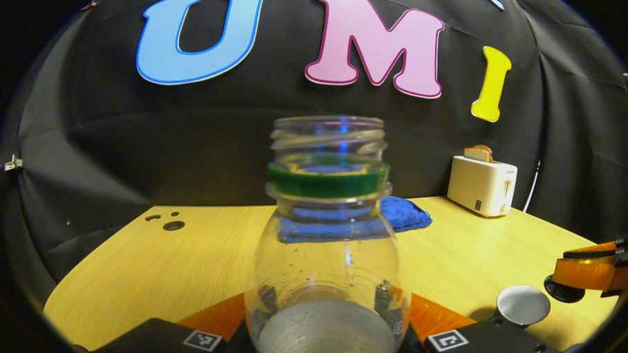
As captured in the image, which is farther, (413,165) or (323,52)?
(413,165)

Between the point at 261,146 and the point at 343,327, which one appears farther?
the point at 261,146

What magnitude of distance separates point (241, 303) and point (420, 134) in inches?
20.45

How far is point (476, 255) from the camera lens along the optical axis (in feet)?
0.94

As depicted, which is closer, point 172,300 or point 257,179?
point 172,300

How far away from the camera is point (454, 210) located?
48.7 centimetres

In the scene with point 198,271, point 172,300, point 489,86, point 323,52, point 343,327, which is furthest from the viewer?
point 489,86

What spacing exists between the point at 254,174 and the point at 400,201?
0.34 metres

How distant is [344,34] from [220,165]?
38.8 centimetres

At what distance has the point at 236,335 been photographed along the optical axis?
2.92 inches

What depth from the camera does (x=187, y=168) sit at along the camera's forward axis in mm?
411

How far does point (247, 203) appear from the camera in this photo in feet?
1.56

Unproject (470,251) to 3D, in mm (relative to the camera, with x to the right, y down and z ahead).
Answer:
(280, 150, 301)

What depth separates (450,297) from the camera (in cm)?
20.3

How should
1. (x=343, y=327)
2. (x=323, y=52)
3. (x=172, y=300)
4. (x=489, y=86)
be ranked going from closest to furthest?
(x=343, y=327), (x=172, y=300), (x=323, y=52), (x=489, y=86)

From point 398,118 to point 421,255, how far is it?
1.071 feet

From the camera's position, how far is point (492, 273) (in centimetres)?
23.2

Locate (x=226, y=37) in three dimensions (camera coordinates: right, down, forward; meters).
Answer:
(-0.169, -0.301, 0.315)

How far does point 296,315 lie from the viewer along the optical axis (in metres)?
0.07

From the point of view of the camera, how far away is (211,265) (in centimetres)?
27.8

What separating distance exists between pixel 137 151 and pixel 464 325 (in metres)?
0.57

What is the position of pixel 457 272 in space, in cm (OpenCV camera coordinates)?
(21.5, 16.2, 25.2)
